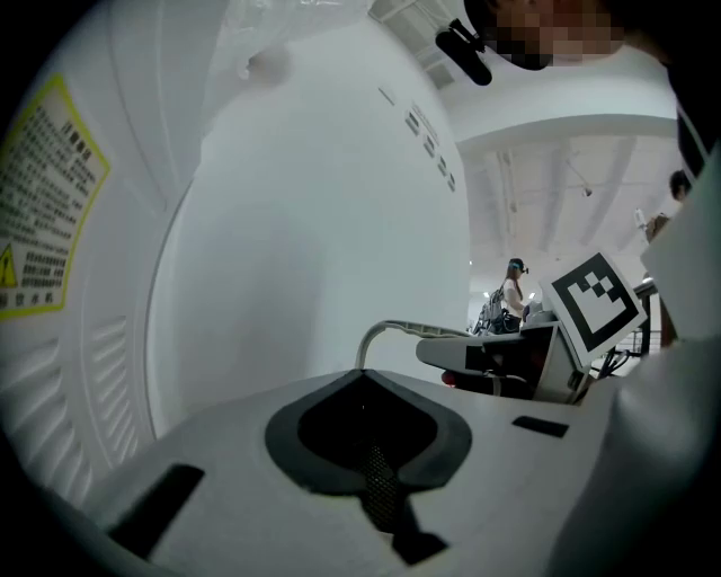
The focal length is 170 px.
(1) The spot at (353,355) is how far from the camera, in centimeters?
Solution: 30cm
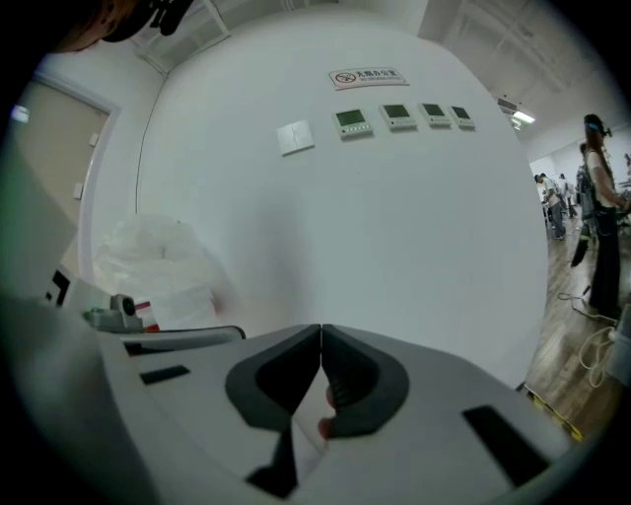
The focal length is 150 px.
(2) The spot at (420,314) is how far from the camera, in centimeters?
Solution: 31cm
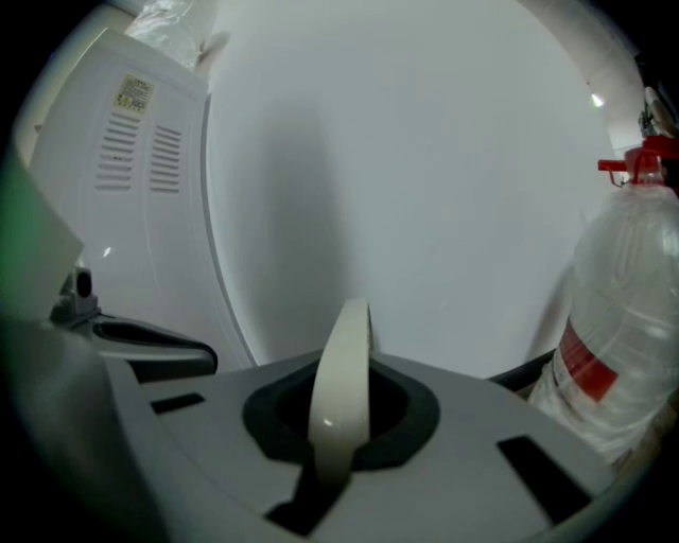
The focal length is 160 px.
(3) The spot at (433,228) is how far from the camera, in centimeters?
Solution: 19cm
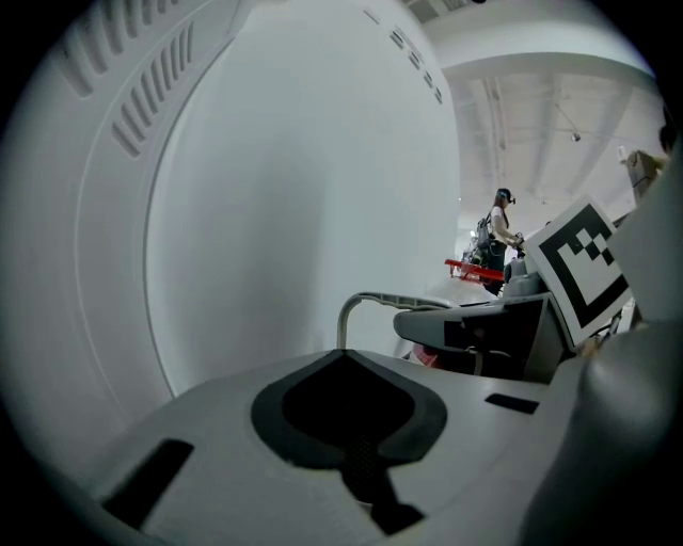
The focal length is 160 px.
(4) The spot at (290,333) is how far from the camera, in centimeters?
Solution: 24cm
